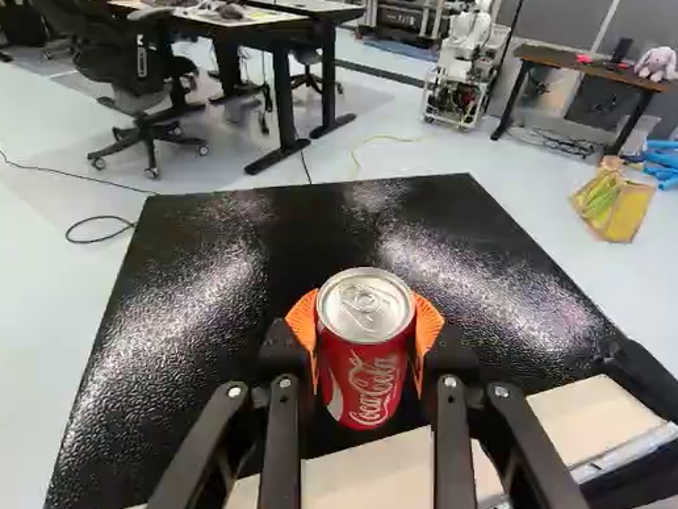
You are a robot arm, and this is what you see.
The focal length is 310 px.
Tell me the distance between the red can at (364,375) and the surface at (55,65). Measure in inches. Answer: Roughly 187.4 in in a straight line.
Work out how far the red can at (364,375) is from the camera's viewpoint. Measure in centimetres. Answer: About 17.3 cm from the camera.
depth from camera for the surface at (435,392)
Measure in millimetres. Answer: Its depth is about 121 mm.
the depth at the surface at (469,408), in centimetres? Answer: 11.4 cm from the camera.
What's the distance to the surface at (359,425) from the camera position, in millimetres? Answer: 211 mm from the camera.
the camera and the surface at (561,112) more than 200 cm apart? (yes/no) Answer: Yes
